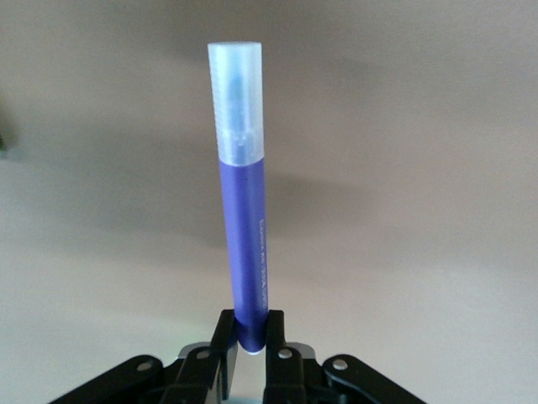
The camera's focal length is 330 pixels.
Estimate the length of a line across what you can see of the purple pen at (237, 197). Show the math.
Actual size: about 1.4 cm
Endpoints: (222, 198), (264, 197)
Apparent size = sqrt((264 - 222)^2 + (198 - 197)^2) = 42 px
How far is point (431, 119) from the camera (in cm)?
14.8
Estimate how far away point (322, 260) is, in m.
0.217
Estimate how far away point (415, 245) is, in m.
0.205
